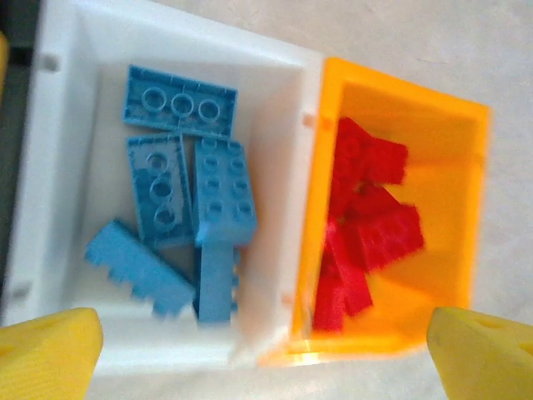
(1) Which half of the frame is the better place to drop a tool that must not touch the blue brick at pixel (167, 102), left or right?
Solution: Right.
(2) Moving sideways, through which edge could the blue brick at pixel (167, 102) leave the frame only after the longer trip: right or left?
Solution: Right.
